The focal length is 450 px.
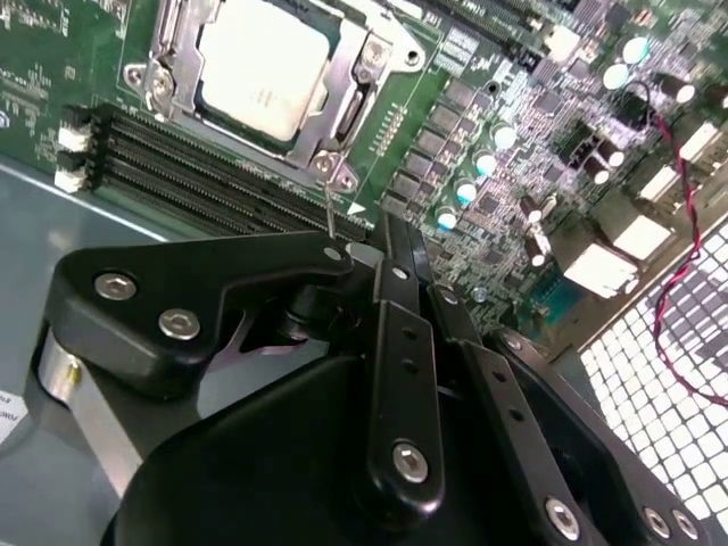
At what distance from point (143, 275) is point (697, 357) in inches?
6.26

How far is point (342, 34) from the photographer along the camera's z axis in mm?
159

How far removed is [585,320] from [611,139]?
0.247 feet

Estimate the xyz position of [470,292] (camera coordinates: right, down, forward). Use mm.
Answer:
(53, 12, 223)

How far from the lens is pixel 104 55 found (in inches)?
6.95

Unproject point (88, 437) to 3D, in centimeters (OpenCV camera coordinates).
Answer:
(-4.4, 2.7, 7.2)

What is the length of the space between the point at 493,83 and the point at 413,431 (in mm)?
144

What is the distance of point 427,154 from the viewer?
180mm

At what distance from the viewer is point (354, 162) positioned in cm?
19.1

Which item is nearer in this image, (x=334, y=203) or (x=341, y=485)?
(x=341, y=485)

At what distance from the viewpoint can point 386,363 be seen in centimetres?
8.1

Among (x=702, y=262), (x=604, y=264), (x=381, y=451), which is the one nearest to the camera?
(x=381, y=451)

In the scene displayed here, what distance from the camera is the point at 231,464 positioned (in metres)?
0.060

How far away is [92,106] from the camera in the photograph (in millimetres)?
189

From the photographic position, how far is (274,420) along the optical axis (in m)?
0.070

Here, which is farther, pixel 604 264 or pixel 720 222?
pixel 604 264

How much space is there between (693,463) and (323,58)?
6.94 inches
